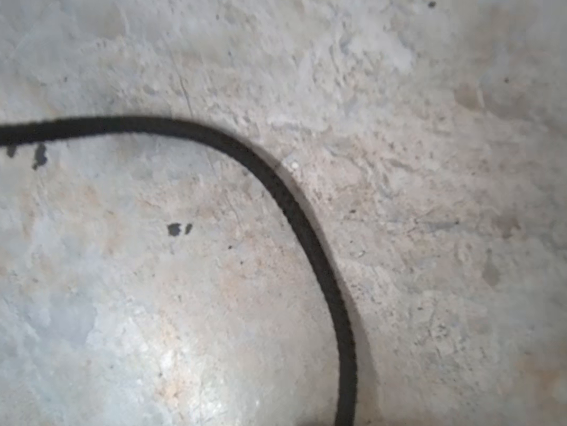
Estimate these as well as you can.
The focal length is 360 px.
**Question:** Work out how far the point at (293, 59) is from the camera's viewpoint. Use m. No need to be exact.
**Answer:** Roughly 0.11 m.

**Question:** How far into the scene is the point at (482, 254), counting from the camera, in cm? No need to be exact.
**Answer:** That's 9 cm.

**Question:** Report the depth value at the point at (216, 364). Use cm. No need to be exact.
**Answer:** The camera is 10 cm from the point at (216, 364).

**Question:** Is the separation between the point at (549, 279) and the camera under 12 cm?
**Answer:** Yes

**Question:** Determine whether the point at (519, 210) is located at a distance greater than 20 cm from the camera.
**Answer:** No

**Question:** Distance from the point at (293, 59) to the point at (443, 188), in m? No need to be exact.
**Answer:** ~0.06 m

